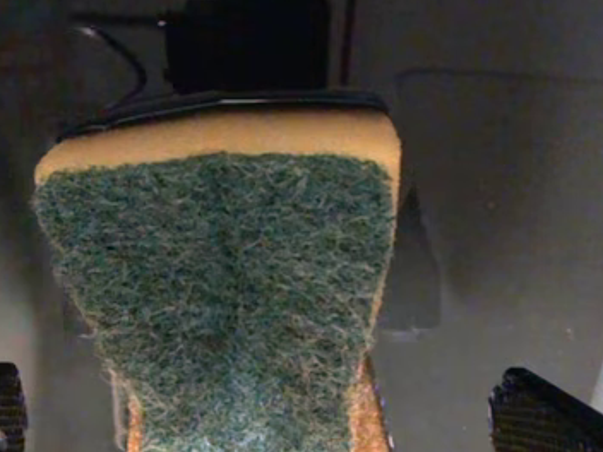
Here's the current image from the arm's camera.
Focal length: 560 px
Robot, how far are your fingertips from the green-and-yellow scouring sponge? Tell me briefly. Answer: Estimated at 2.9 cm.
